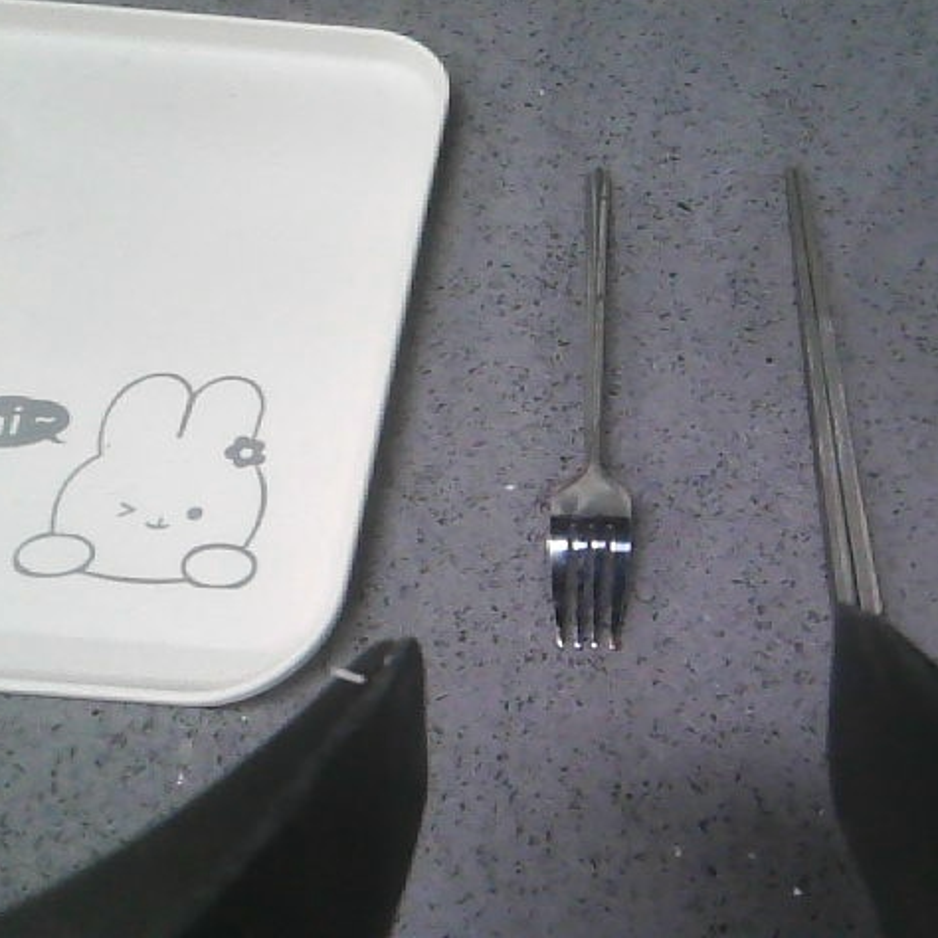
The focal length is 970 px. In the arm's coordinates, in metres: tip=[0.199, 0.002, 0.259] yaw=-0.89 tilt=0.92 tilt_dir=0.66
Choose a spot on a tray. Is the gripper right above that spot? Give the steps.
Tray: at (210, 185)
Where the gripper would land: (632, 894)
Error right in the image ≈ -0.148 m
Error up in the image ≈ 0.236 m
Image right, in the arm's axes = (cos(yaw), sin(yaw)) = (cos(-0.89), sin(-0.89)) = (0.629, -0.777)
Image up, in the arm's axes = (-sin(yaw), cos(yaw)) = (0.777, 0.629)
Move = error right × image right + error up × image up = -0.148 × (0.629, -0.777) + 0.236 × (0.777, 0.629) = (0.090, 0.263) m
Goal = tip + move = (0.199, 0.002) + (0.090, 0.263) = (0.289, 0.265) m
Distance to move = √(0.090² + 0.263²) = 0.278 m
Lined up (within 0.02 m)? 0.278 ≥ 0.02, so no
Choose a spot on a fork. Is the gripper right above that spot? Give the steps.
Fork: at (588, 541)
Where the gripper would land: (632, 894)
Error right in the image ≈ -0.010 m
Error up in the image ≈ 0.092 m
Image right, in the arm's axes = (cos(yaw), sin(yaw)) = (cos(-0.89), sin(-0.89)) = (0.629, -0.777)
Image up, in the arm's axes = (-sin(yaw), cos(yaw)) = (0.777, 0.629)
Move = error right × image right + error up × image up = -0.010 × (0.629, -0.777) + 0.092 × (0.777, 0.629) = (0.065, 0.066) m
Goal = tip + move = (0.199, 0.002) + (0.065, 0.066) = (0.264, 0.068) m
Distance to move = √(0.065² + 0.066²) = 0.093 m
Lined up (within 0.02 m)? 0.093 ≥ 0.02, so no
